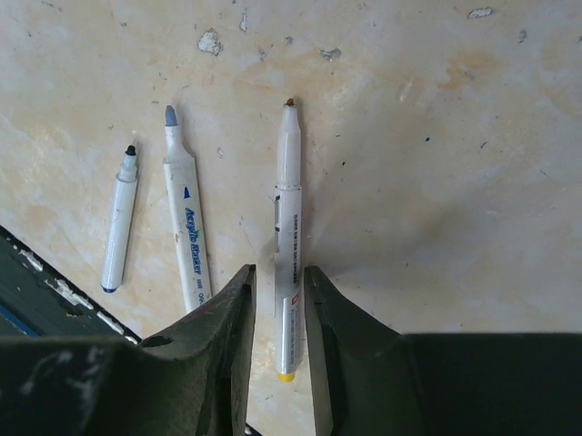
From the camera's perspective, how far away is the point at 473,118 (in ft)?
0.357

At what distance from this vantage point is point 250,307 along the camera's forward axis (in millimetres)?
103

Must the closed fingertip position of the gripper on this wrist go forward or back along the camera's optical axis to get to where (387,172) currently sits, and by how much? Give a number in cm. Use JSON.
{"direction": "back", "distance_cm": 2.5}

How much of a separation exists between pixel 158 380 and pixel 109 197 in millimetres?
153

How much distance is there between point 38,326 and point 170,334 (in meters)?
0.219

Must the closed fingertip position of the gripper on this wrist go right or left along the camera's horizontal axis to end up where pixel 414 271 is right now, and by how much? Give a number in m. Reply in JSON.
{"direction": "right", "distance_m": 0.051}

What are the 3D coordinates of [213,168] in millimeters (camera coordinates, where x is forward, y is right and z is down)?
(145, -32, -21)

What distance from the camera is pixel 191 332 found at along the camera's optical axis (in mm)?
78

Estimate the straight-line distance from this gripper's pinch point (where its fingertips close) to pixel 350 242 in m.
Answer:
0.031

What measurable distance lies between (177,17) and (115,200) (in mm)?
82

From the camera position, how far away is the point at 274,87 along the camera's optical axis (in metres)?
0.124

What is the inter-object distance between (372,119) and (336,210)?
3.6cm

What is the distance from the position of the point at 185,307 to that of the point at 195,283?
0.030m

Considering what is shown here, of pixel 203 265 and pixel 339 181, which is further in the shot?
pixel 203 265

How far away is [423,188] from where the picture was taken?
12.2cm

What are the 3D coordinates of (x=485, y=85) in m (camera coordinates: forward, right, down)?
(0.104, 0.057, -0.040)

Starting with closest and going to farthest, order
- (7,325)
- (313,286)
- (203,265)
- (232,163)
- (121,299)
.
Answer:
(313,286)
(232,163)
(203,265)
(121,299)
(7,325)

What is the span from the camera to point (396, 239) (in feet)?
0.437

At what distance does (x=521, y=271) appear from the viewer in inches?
4.87

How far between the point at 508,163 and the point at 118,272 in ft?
0.587

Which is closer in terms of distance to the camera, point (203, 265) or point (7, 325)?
point (203, 265)

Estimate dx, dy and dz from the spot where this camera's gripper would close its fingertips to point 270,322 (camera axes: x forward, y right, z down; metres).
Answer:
(0.023, -0.006, 0.029)

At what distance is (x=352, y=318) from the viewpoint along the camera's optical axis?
3.47 inches

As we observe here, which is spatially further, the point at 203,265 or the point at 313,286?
the point at 203,265

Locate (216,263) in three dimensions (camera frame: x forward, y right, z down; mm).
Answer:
(167, -35, 20)

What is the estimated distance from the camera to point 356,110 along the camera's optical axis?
0.389 feet

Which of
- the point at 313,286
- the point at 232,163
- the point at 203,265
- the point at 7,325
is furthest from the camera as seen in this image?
the point at 7,325
